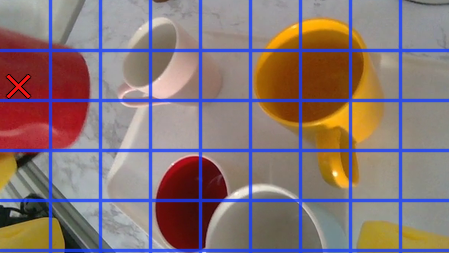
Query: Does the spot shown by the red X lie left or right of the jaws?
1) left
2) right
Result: 1)
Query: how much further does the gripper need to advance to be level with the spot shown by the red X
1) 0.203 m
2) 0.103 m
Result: 2)
